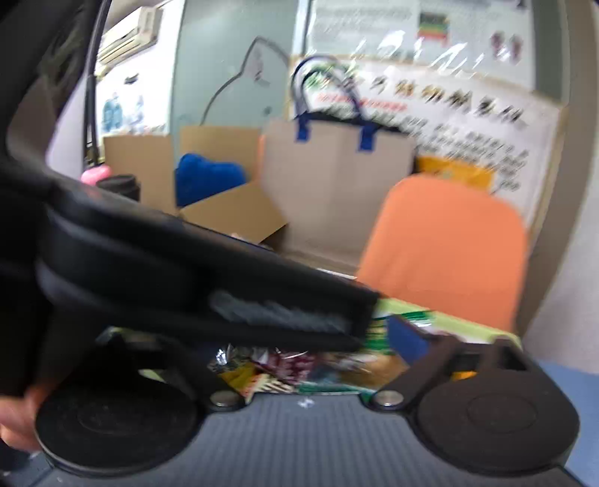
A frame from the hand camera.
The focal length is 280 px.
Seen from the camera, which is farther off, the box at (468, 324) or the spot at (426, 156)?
spot at (426, 156)
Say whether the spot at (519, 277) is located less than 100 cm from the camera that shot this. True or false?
True
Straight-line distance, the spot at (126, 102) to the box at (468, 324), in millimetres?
2323
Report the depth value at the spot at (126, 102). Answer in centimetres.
153.8
